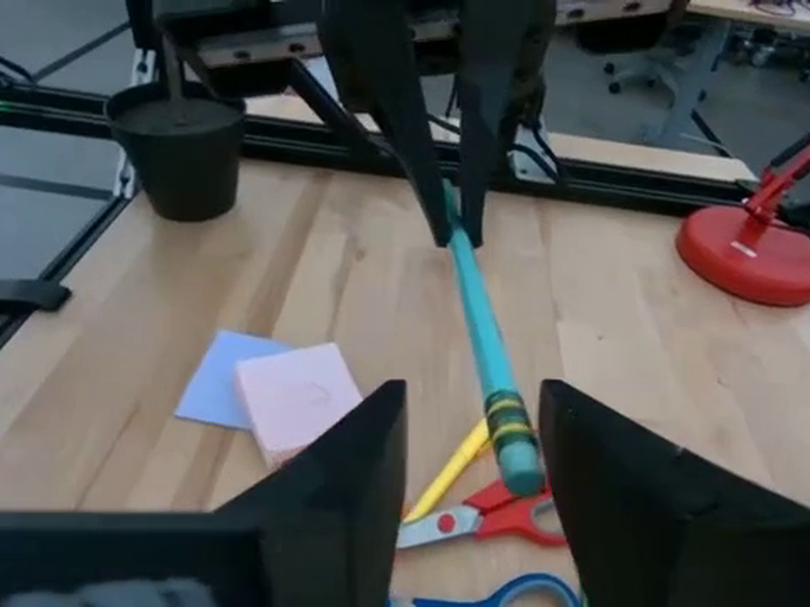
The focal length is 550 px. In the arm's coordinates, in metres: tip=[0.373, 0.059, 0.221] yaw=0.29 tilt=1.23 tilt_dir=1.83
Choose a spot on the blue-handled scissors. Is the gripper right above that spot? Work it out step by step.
Blue-handled scissors: pixel (535, 582)
Going straight down, the gripper lands at: (472, 398)
Error right in the picture ≈ 0.074 m
Error up in the picture ≈ 0.060 m (measured parallel to the ground, though from here the point appears below the landing spot)
Picture right, in the arm's axes = (cos(yaw), sin(yaw)) = (cos(0.29), sin(0.29)) = (0.958, 0.286)
Picture up, in the arm's axes = (-sin(yaw), cos(yaw)) = (-0.286, 0.958)
Move = error right × picture right + error up × picture up = 0.074 × (0.958, 0.286) + 0.060 × (-0.286, 0.958) = (0.054, 0.079) m
Target = tip + move = (0.373, 0.059) + (0.054, 0.079) = (0.427, 0.138) m
Length of the move = √(0.054² + 0.079²) = 0.096 m
Lined up (within 0.02 m)? 0.096 ≥ 0.02, so no
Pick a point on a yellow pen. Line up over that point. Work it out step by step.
Yellow pen: pixel (475, 444)
Going straight down, the gripper lands at: (472, 398)
Error right in the picture ≈ 0.047 m
Error up in the picture ≈ 0.149 m (measured parallel to the ground, though from here the point appears below the landing spot)
Picture right, in the arm's axes = (cos(yaw), sin(yaw)) = (cos(0.29), sin(0.29)) = (0.958, 0.286)
Picture up, in the arm's axes = (-sin(yaw), cos(yaw)) = (-0.286, 0.958)
Move = error right × picture right + error up × picture up = 0.047 × (0.958, 0.286) + 0.149 × (-0.286, 0.958) = (0.002, 0.156) m
Target = tip + move = (0.373, 0.059) + (0.002, 0.156) = (0.375, 0.215) m
Length of the move = √(0.002² + 0.156²) = 0.156 m
Lined up before moving (within 0.02 m)? 0.156 ≥ 0.02, so no
